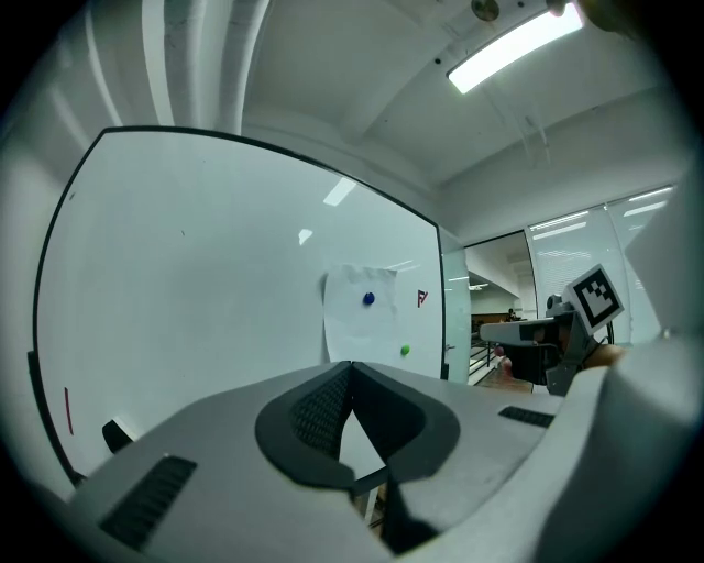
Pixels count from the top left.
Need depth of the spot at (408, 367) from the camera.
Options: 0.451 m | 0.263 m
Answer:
0.451 m
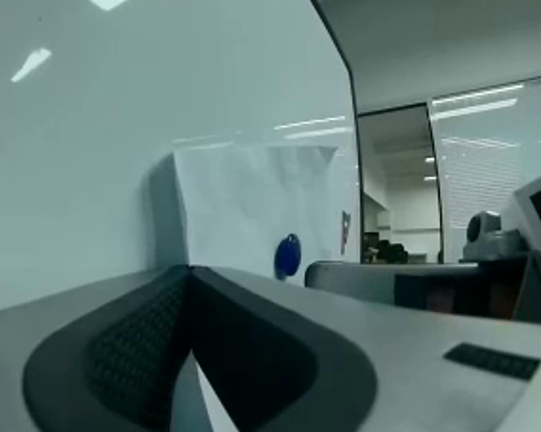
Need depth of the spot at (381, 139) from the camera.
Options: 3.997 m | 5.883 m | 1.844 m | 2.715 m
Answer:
2.715 m
